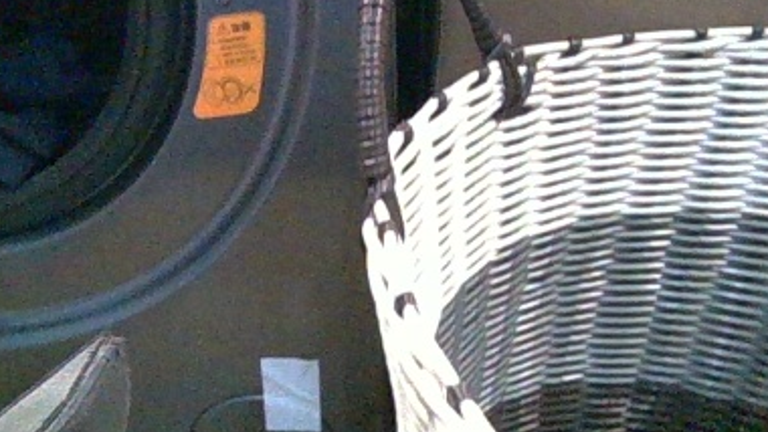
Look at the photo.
Query: How much more must the gripper move forward for its fingers to be level with the woven basket at pixel (x=698, y=176)? (Unit: cm) Number only.
Result: 31.0
Query: left/right distance from the fingertips to the woven basket at pixel (x=698, y=176)
(Unit: cm) Number only. Positive means right.
Result: 17.2
